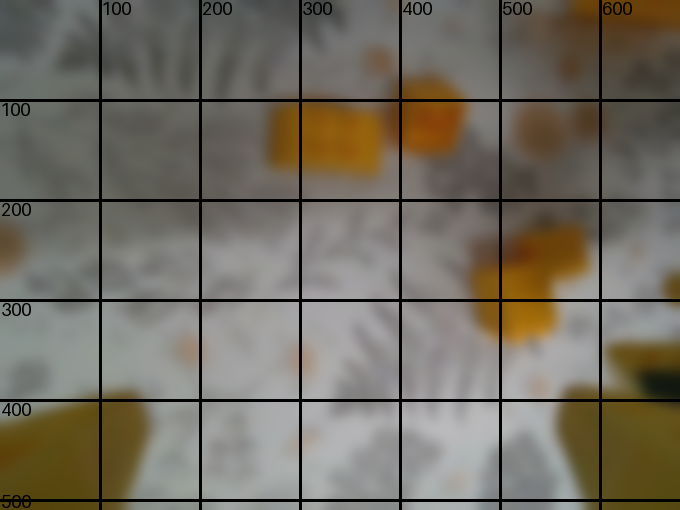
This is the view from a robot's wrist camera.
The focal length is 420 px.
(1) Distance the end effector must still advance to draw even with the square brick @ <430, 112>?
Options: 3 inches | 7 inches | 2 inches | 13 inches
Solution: 7 inches
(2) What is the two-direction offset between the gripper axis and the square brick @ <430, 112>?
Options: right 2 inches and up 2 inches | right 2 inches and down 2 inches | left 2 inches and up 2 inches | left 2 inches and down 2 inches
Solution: right 2 inches and up 2 inches
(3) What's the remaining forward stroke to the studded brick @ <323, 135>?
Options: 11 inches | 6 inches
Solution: 6 inches
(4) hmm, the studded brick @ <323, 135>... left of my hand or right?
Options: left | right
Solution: left
